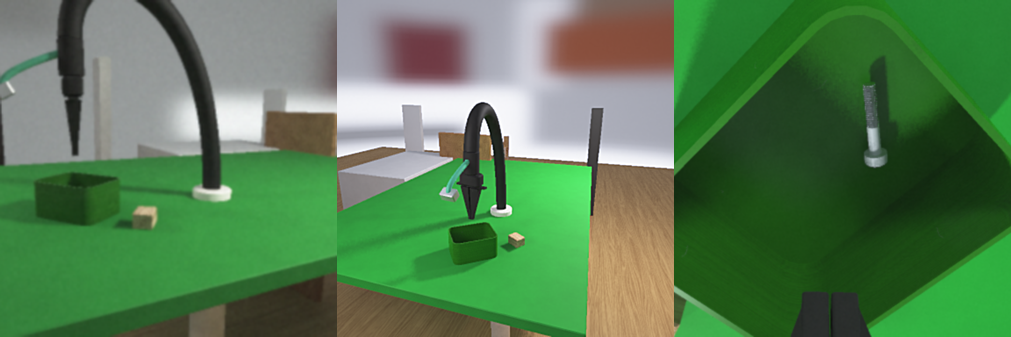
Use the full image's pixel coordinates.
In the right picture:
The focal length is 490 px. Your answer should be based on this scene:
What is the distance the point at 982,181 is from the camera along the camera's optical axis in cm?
22.5

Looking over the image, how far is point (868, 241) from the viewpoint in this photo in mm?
259

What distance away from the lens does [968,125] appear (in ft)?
0.809

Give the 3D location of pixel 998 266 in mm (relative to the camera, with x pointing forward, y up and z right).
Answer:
(299, -59, 93)

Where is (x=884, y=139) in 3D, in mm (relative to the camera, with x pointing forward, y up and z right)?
(247, 14, 21)

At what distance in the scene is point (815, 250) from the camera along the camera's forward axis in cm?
27.9

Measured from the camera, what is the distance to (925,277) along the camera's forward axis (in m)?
0.211

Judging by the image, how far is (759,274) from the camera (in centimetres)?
25.2

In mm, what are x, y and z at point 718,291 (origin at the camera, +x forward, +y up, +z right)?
(218, -56, -56)

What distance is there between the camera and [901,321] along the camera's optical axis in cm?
31.7

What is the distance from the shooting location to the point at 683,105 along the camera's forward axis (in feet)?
0.763

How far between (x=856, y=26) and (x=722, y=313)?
0.140 metres

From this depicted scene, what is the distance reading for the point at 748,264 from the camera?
9.84 inches

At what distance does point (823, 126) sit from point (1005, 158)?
8.5 centimetres
